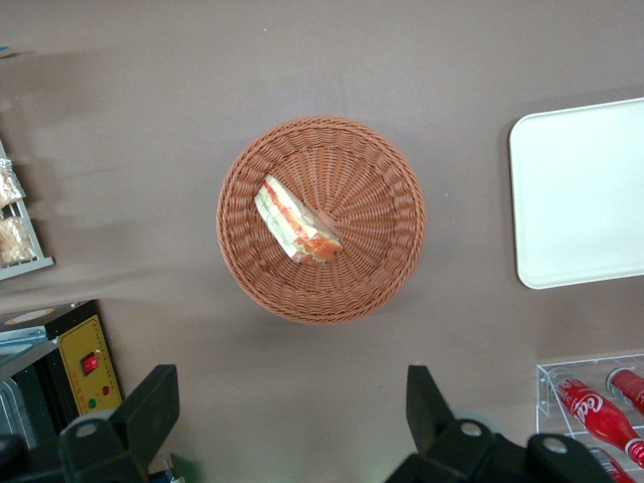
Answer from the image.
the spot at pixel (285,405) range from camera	655 millimetres
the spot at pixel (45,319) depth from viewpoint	547 millimetres
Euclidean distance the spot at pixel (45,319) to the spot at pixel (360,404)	493 millimetres
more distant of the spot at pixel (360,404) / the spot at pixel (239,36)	the spot at pixel (360,404)
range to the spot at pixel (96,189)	595 millimetres
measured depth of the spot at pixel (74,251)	612 millimetres
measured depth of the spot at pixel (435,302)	620 millimetres
